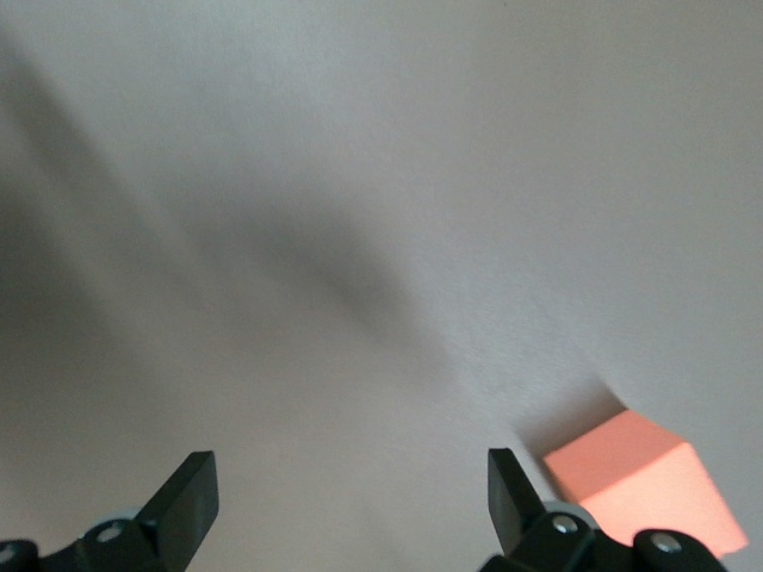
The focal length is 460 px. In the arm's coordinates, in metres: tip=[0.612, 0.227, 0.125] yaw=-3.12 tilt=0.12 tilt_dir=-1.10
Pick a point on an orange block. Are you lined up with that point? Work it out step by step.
Orange block: at (628, 471)
Spot straight below the gripper: (376, 380)
Error right in the picture ~ 0.133 m
Error up in the picture ~ -0.037 m
Picture right, in the arm's axes = (cos(yaw), sin(yaw)) = (cos(-3.12), sin(-3.12)) = (-1.000, -0.022)
Picture up, in the arm's axes = (-sin(yaw), cos(yaw)) = (0.022, -1.000)
Move = error right * picture right + error up * picture up = 0.133 * (-1.000, -0.022) + (-0.037) * (0.022, -1.000) = (-0.134, 0.034) m
Target = tip + move = (0.612, 0.227) + (-0.134, 0.034) = (0.478, 0.261) m
Distance to move = sqrt((-0.134)**2 + 0.034**2) = 0.138 m
Lined up (within 0.02 m)? 0.138 >= 0.02, so no
